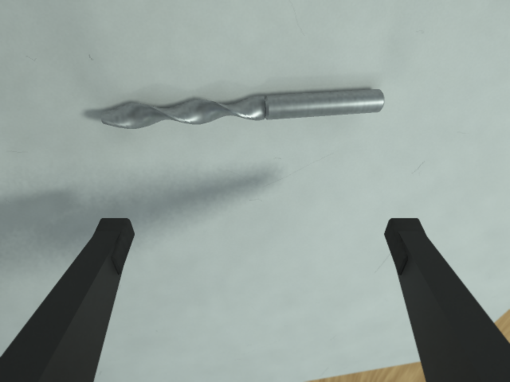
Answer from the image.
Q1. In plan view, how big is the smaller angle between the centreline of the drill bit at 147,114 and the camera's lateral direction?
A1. approximately 2°

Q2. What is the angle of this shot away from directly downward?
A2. approximately 45°

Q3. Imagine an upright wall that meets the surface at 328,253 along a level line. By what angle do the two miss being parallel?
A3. approximately 90°

